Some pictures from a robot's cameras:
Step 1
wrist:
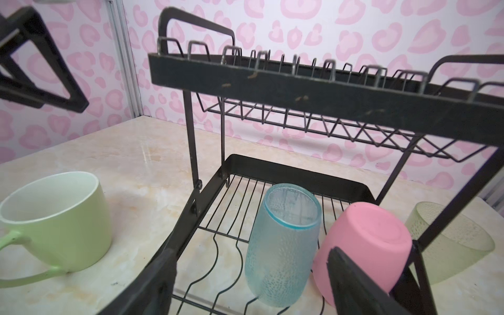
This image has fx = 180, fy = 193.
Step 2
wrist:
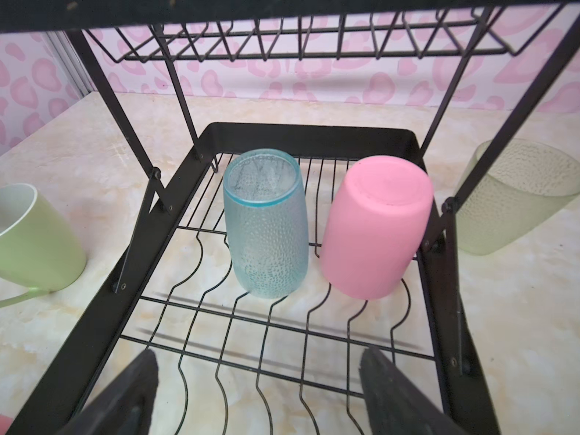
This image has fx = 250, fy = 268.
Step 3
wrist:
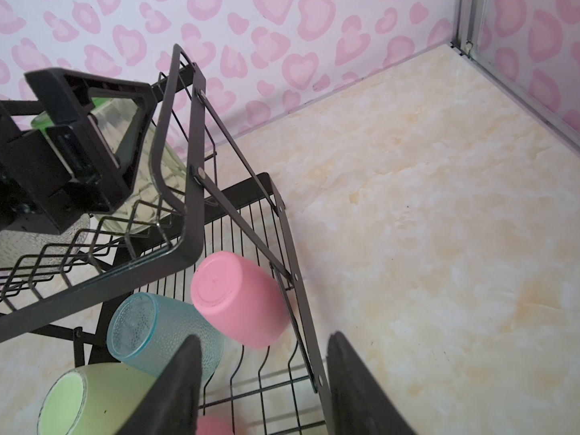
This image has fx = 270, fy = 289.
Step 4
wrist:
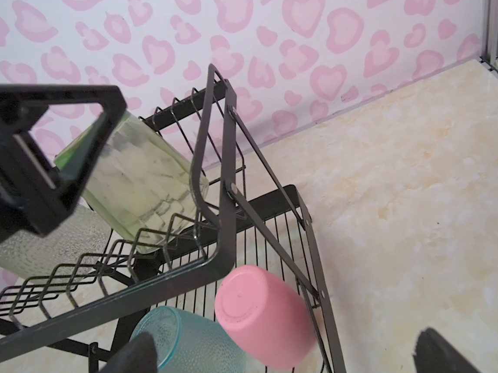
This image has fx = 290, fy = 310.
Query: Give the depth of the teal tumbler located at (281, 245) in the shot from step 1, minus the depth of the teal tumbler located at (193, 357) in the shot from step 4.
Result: -4.4 in
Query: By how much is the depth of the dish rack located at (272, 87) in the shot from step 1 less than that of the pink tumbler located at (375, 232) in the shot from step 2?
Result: 2.7 in
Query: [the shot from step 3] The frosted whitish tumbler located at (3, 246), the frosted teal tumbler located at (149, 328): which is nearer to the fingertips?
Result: The frosted teal tumbler
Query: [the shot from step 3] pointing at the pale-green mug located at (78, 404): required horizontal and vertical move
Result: 6.6 in to the left, then 7.3 in down
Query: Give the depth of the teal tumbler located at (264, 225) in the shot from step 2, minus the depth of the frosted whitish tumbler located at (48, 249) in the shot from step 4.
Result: -2.8 in
